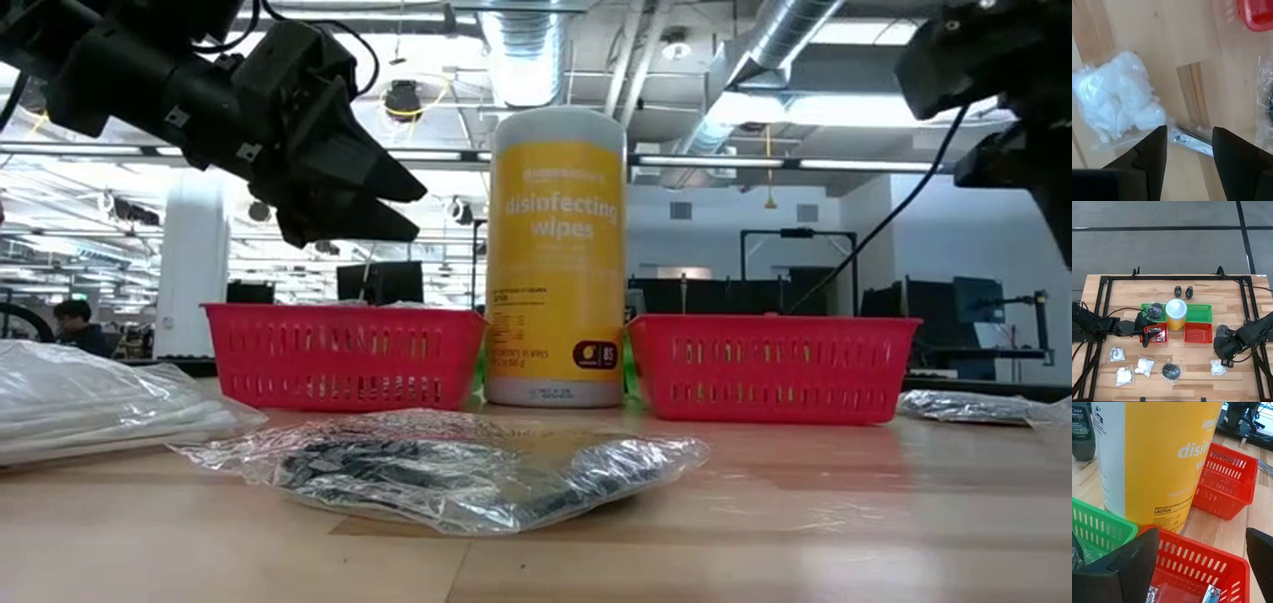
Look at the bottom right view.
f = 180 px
how far forward along the gripper's axis is the red tray at (x=1193, y=564) relative to the finger tips
A) 7.0 cm B) 3.2 cm
A) 7.0 cm
Sideways move to line up with the red tray at (x=1193, y=564), please. In centimeters, please.
Left by 0.5 cm.
On the wrist camera, does the arm need to shift up or down to be pointed dead at the red tray at (x=1193, y=564)?
A) down B) up
A) down
